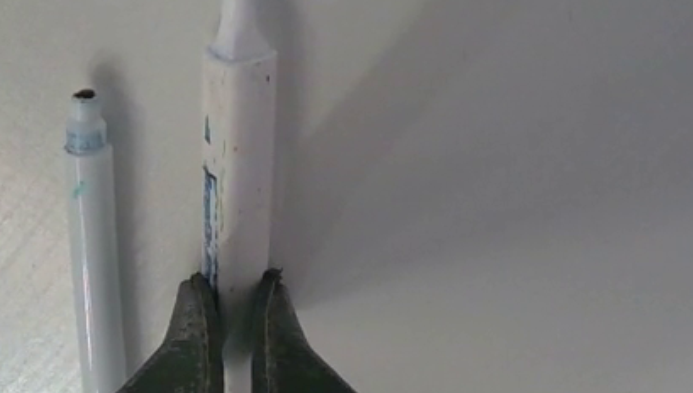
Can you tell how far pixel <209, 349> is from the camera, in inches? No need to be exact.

It's 4 in away.

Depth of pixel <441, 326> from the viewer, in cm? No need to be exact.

Roughly 15 cm from the viewpoint.

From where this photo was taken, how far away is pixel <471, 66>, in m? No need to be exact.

Roughly 0.13 m.

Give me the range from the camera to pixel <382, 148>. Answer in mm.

135 mm, roughly.

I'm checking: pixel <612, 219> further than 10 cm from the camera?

yes

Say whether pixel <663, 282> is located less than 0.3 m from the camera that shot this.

yes

